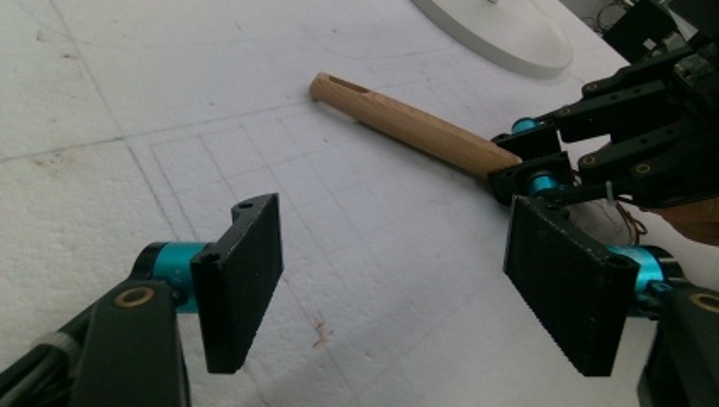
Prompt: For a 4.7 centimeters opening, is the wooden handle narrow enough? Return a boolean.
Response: True

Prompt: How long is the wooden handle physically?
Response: It's 11.3 centimeters long.

